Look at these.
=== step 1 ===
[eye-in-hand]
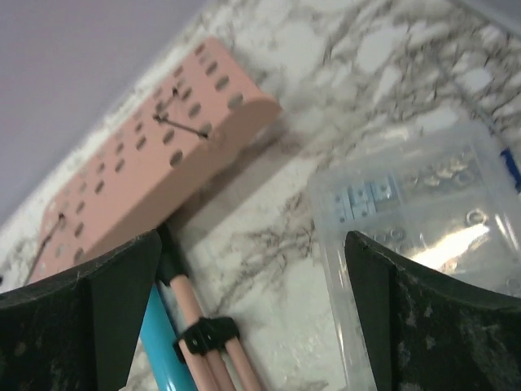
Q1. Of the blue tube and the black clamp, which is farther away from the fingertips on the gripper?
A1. The blue tube.

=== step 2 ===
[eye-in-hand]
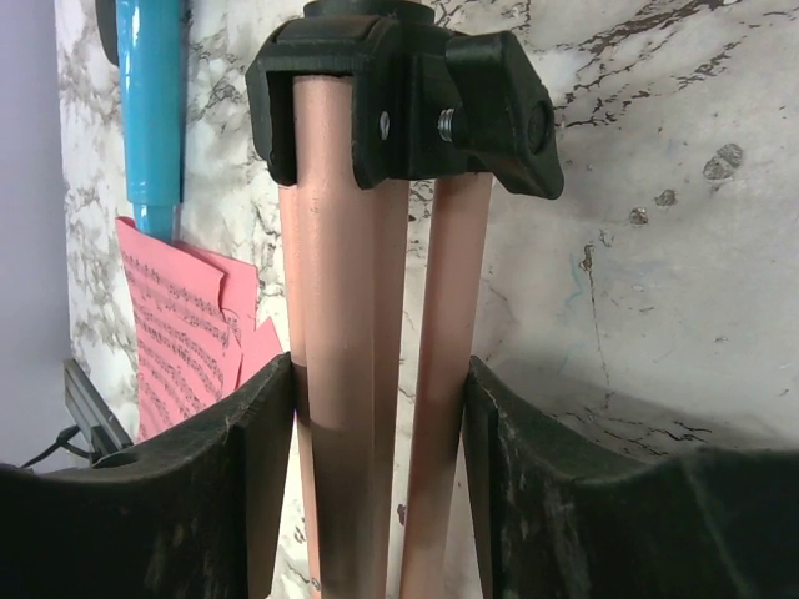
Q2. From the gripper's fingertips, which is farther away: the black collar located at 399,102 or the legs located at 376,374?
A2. The black collar.

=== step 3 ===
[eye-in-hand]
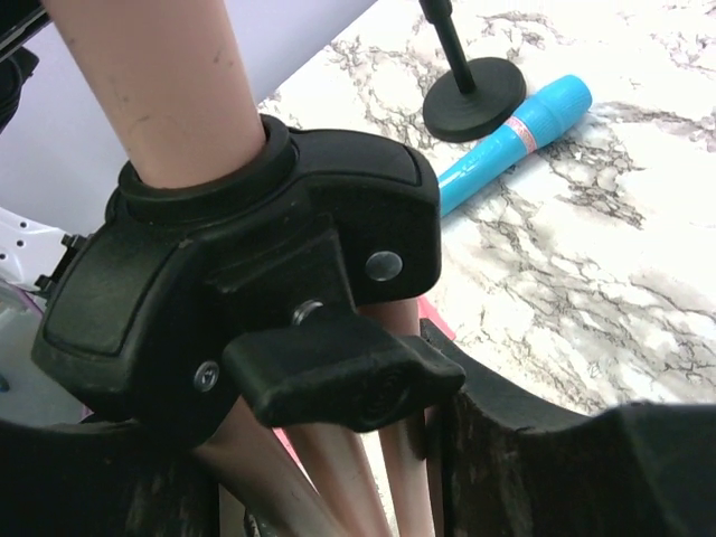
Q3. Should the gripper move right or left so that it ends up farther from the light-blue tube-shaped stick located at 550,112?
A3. Left.

